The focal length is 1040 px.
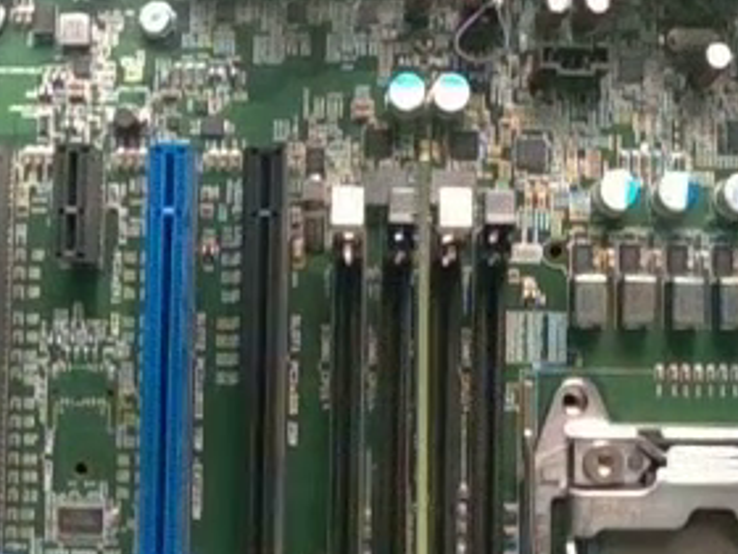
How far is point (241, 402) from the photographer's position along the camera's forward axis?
22.4 centimetres

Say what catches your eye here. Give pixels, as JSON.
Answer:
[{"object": "ram", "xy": [423, 447]}]

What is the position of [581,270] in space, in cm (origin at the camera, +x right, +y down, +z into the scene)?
(4.7, -0.1, 22.8)

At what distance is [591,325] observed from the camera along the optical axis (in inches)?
8.86

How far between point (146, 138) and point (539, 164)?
8.7 centimetres

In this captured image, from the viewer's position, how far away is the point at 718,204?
0.226m

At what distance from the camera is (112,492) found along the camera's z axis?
227 mm

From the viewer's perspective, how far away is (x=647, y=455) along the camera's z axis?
0.729 ft

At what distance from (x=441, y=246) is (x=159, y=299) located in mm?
61

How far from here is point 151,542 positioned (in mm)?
217

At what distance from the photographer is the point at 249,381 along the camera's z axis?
221 mm

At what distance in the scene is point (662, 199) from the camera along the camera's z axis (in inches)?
8.72

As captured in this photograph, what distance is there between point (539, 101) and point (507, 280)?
0.133ft

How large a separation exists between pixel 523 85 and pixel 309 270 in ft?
0.206

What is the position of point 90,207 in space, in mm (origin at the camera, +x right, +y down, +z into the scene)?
(-59, -15, 221)
